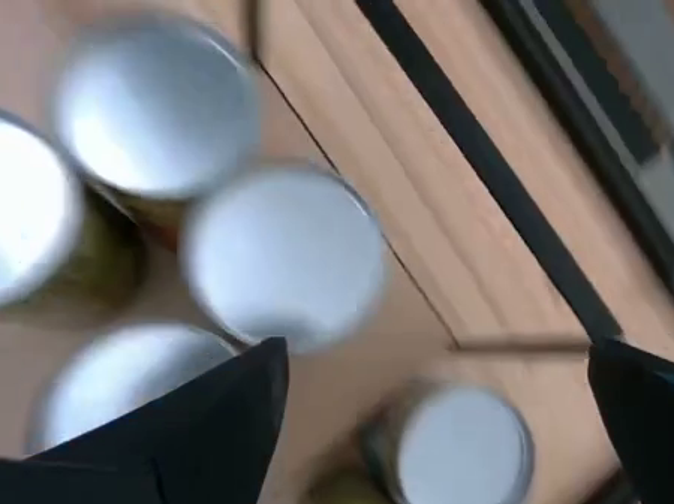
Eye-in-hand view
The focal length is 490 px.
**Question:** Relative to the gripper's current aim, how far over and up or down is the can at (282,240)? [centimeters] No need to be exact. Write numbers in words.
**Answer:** five centimetres to the left, zero centimetres up

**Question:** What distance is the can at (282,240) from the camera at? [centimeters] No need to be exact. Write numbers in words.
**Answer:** eighteen centimetres

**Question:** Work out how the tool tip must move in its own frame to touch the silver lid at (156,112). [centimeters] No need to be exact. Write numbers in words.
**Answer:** ten centimetres to the left, five centimetres up, eight centimetres forward

